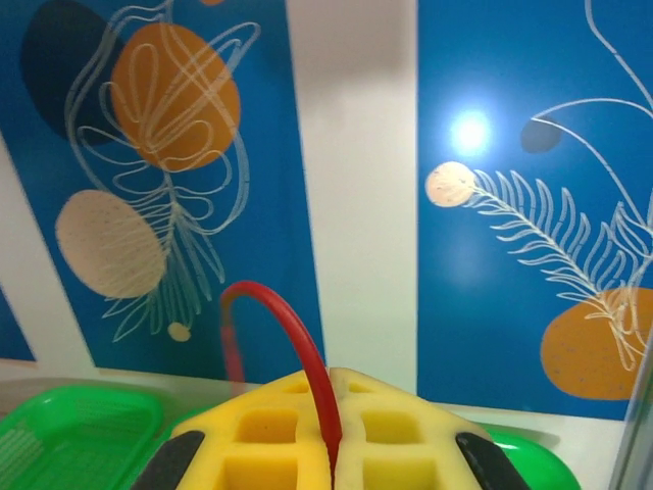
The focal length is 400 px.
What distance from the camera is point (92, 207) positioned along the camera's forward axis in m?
0.543

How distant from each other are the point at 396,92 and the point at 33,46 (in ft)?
1.398

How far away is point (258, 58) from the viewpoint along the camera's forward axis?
1.358 feet

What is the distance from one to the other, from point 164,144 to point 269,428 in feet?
1.543

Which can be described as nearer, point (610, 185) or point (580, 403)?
point (610, 185)

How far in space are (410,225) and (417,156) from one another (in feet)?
0.252

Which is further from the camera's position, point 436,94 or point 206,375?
point 206,375

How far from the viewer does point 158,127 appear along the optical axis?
0.471 m

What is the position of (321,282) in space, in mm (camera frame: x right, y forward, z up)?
(-3, 509, -47)

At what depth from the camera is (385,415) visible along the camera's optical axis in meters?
0.072

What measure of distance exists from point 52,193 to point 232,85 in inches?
12.46

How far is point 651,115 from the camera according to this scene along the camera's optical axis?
356 mm

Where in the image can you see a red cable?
(286,316)

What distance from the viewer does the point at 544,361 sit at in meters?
0.483

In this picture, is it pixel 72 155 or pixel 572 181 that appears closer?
pixel 572 181

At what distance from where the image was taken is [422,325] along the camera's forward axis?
0.500m

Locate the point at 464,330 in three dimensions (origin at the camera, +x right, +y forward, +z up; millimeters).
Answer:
(172, 490, -104)

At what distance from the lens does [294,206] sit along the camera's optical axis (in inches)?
18.65
